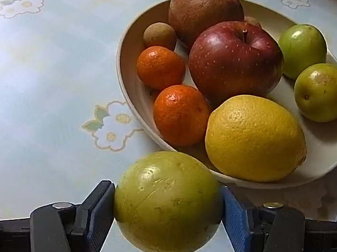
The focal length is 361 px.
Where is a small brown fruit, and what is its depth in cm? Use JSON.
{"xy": [159, 34], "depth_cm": 25.5}
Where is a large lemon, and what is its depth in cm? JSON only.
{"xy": [255, 137], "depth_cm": 18.7}
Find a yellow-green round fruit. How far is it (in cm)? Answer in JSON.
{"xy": [167, 204], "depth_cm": 11.6}
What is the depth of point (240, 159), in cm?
19.0
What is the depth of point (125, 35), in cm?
24.7
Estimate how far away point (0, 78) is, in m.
0.237
